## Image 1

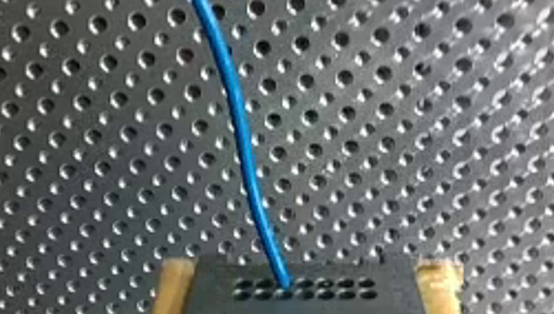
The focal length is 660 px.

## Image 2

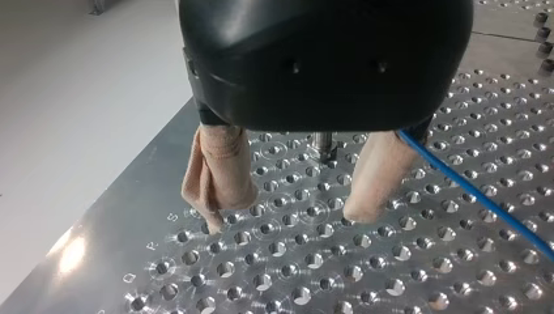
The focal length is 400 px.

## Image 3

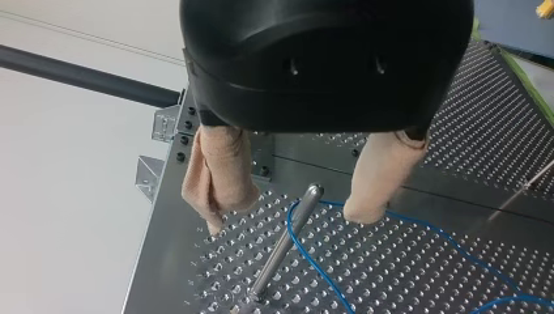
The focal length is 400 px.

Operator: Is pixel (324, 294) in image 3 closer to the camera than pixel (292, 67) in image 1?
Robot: no
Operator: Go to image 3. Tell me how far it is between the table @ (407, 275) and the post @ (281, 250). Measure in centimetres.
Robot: 20.4 centimeters
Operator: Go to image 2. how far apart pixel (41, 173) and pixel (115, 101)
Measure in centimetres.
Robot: 38.3 centimeters
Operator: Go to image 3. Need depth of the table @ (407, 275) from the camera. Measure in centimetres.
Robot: 45.8 centimeters
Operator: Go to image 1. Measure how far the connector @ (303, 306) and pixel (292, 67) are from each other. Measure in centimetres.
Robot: 24.7 centimeters
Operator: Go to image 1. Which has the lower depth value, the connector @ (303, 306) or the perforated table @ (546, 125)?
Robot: the connector
